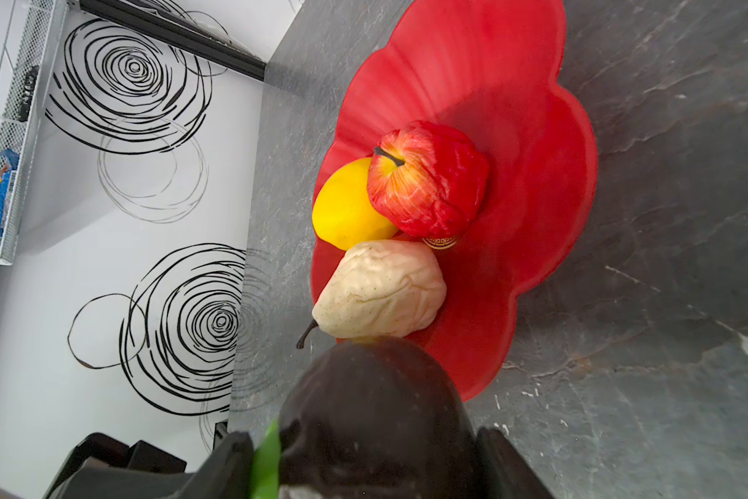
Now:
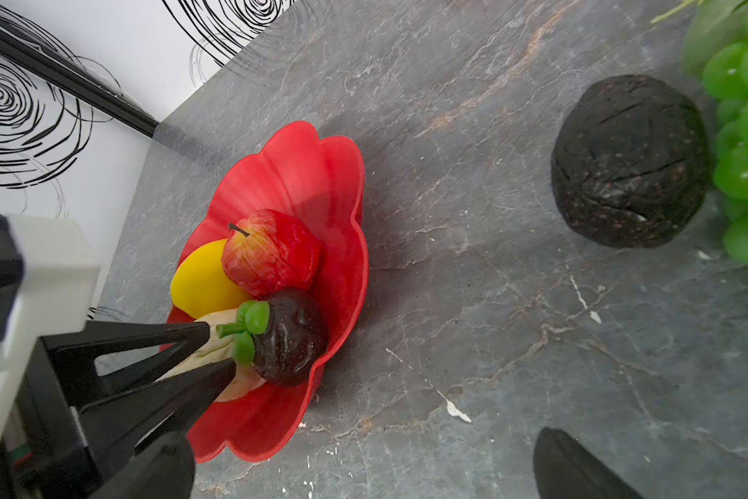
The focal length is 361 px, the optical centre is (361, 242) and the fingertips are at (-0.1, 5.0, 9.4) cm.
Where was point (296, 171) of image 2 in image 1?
[436, 58]
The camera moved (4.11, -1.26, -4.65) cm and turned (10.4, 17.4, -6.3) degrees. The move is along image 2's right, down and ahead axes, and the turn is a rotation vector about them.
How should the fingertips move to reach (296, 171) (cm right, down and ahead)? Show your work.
Same point in image 1: (436, 58)
Lens distortion: small
Without the rotation = (436, 58) rotated by (-10.4, -17.4, 6.3) degrees = (338, 140)
Parallax in x = 338 − 296 = 42 px
Pixels from centre = 338 − 361 = -23 px
Depth = (focal length × move right − pixels from centre × move ahead) ÷ parallax = (361 × 4.11 − (-23) × (-4.65)) ÷ 42 = (1483.71 − 106.95) ÷ 42 = 1376.76 ÷ 42 = 32.8 cm
Right of the camera ≈ -5.9 cm
Down from the camera ≈ -6.0 cm
From the fingertips = (right, down, depth) − fingertips = (-5.9, -6.0, 32.8) − (-0.1, 5.0, 9.4) = (-5.8, -11.0, 23.4) cm
Between the fingers? no
